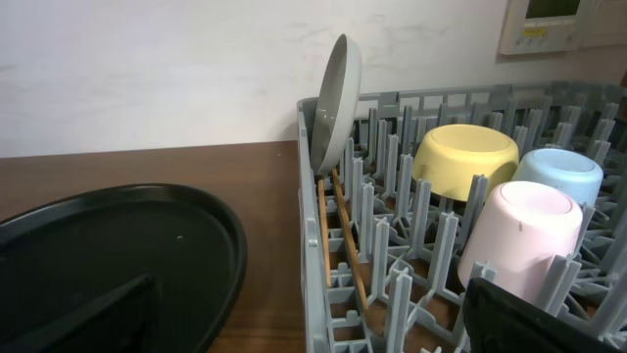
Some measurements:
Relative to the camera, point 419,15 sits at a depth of 519 millimetres.
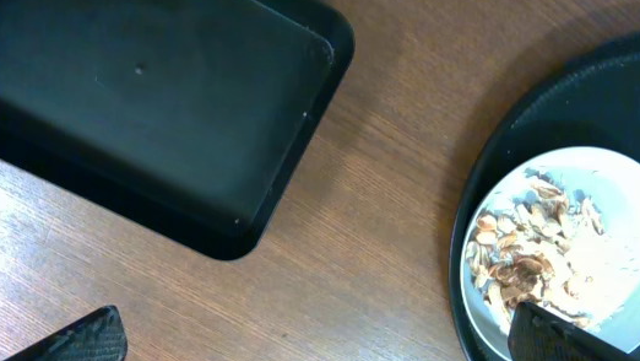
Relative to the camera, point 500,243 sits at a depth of 316 millimetres.
